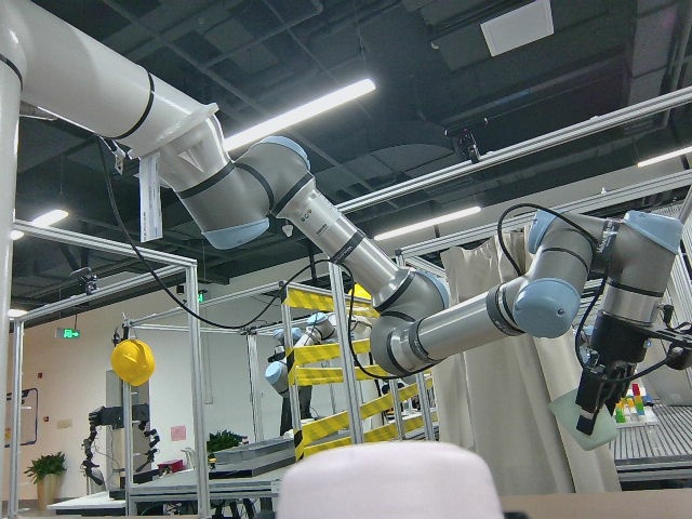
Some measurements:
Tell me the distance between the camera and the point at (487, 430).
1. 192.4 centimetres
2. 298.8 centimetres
1
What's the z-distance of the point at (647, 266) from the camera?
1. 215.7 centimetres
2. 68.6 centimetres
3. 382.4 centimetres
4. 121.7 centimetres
2
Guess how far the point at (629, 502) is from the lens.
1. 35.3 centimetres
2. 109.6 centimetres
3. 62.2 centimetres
2
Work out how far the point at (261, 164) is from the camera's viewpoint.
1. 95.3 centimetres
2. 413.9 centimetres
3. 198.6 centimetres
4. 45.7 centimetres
1
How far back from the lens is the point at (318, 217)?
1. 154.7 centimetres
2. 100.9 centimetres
2
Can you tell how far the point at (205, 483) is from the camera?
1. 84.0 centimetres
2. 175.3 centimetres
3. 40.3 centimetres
2
